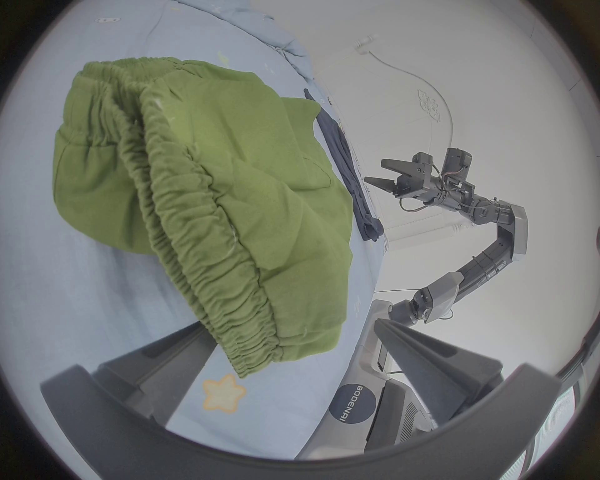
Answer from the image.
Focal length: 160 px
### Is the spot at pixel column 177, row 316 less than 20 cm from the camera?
Yes.

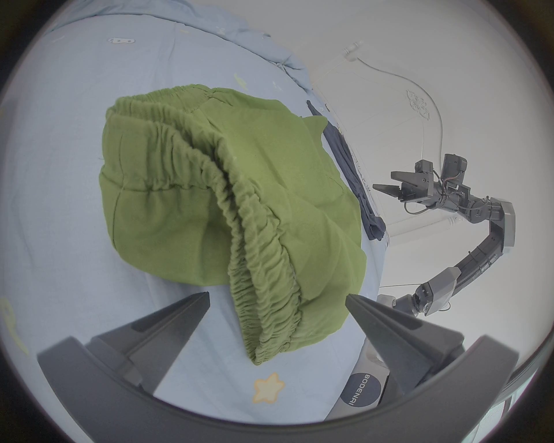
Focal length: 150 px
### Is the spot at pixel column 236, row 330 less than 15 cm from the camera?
Yes.

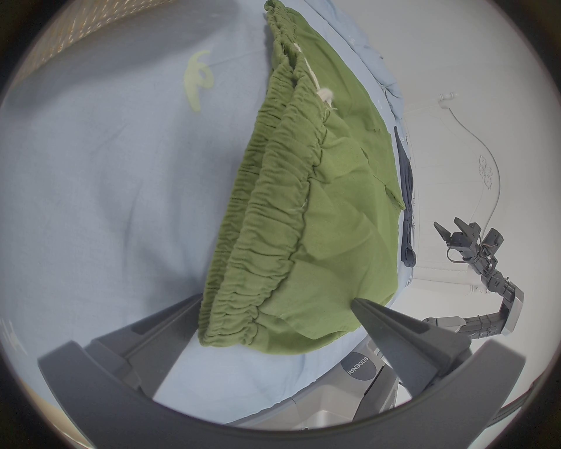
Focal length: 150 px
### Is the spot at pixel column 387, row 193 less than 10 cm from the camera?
No.

